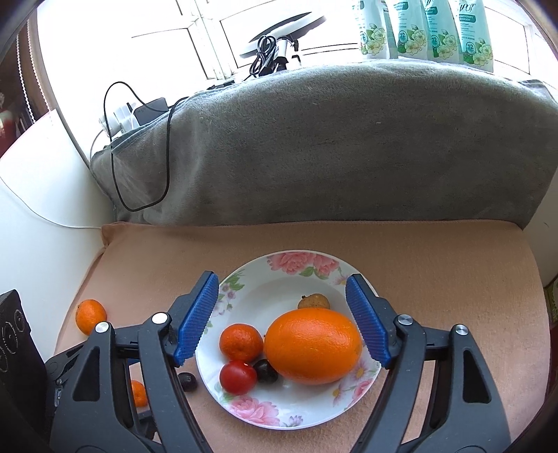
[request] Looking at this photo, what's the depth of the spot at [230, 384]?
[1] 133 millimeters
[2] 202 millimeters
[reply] [1]
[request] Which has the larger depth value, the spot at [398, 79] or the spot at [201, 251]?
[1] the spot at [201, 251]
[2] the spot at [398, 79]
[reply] [1]
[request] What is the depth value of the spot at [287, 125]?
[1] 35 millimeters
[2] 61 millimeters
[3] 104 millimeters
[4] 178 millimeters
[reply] [4]
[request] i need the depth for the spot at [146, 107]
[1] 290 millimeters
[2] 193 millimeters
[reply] [1]
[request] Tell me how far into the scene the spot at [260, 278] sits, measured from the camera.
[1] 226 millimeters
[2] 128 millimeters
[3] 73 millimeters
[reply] [1]
